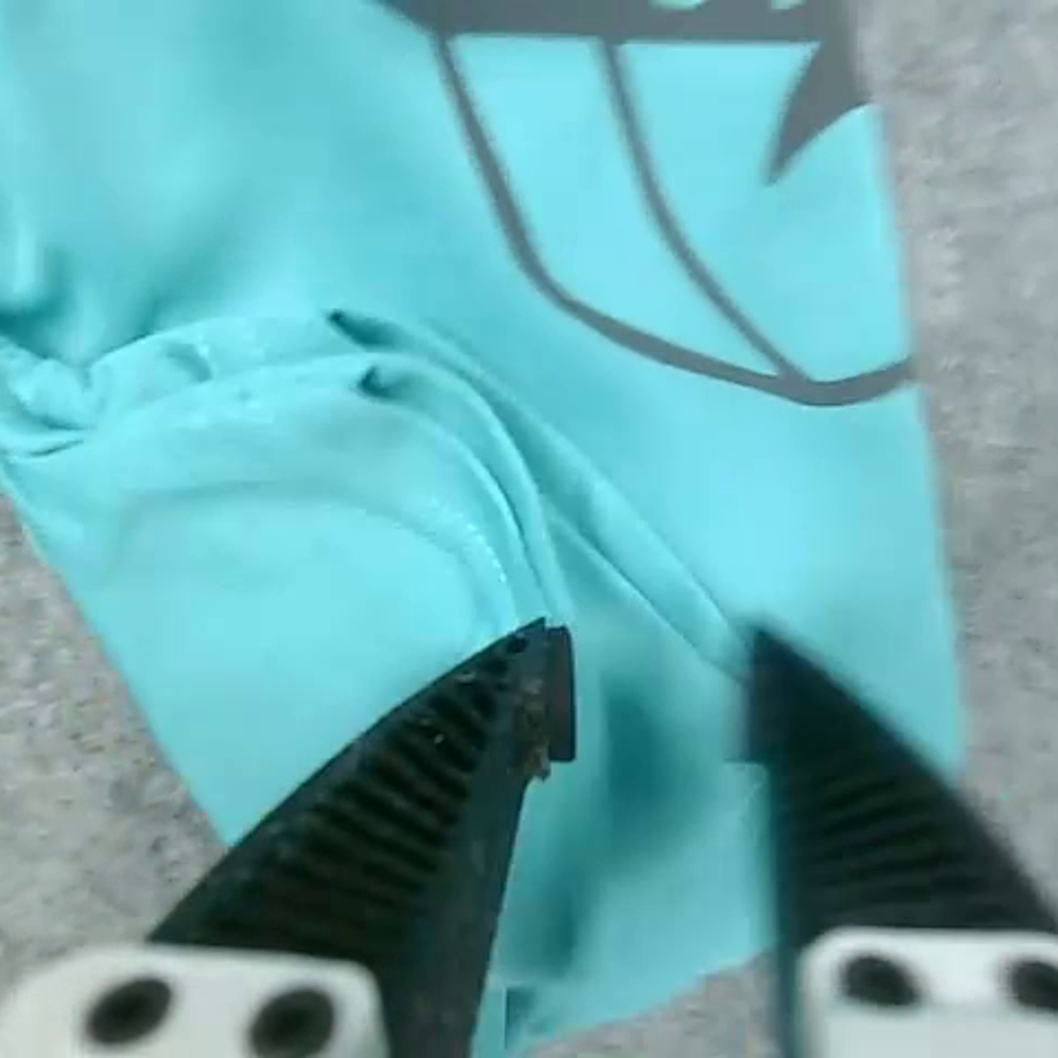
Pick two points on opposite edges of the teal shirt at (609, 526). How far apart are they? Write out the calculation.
True size ~ 14.4 cm
Edge pixels: (25, 526), (933, 526)
Size in pixels = 933 - 25 = 908 px
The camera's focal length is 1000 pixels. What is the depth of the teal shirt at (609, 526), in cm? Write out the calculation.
Depth = focal length * true size / size in pixels = 1000 * 14.4 / 908 = 15.9 cm
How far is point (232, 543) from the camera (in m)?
0.146
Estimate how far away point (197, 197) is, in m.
0.138
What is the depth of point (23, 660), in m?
0.162
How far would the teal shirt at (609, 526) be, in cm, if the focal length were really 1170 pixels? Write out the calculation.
Depth = focal length * true size / size in pixels = 1170 * 14.4 / 908 = 18.6 cm
